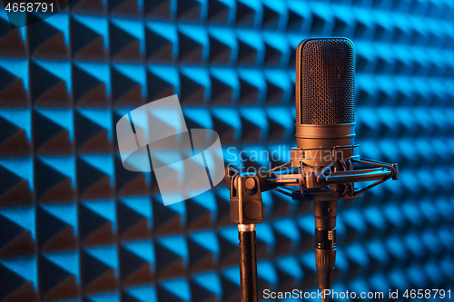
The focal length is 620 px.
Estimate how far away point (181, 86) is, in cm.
73.5
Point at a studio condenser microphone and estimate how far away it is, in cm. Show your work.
Position in the image: (324, 131)
Endpoints: (324, 288), (328, 38)
Apparent size = sqrt((328 - 324)**2 + (288 - 38)**2) = 250 px
Actual size ~ 22.6 cm
Depth = focal length * actual size / apparent size = 620 * 22.6 / 250 = 56.0 cm
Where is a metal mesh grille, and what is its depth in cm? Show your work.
Position in the image: (327, 82)
Endpoints: (326, 124), (329, 39)
Apparent size = sqrt((329 - 326)**2 + (124 - 39)**2) = 85 px
Actual size ~ 7.7 cm
Depth = focal length * actual size / apparent size = 620 * 7.7 / 85 = 56.2 cm
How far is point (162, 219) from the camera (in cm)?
73.0
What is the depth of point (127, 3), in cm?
70.3
